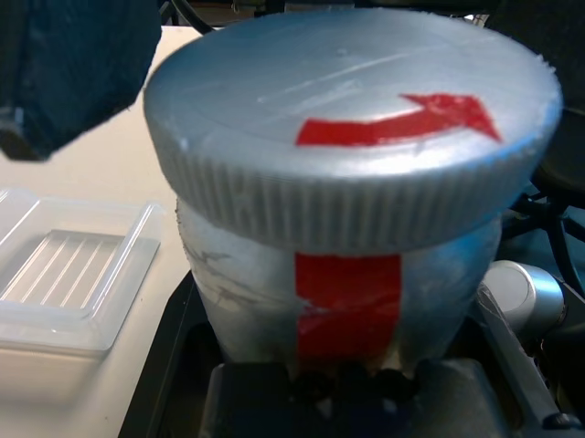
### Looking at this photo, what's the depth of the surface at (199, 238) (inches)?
2.4 in

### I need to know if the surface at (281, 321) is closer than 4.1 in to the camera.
yes

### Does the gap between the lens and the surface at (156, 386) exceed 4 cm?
yes

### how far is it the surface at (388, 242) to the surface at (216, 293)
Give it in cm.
3.3 cm

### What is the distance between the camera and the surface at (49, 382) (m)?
0.187 m

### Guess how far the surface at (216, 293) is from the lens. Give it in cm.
6.7 cm

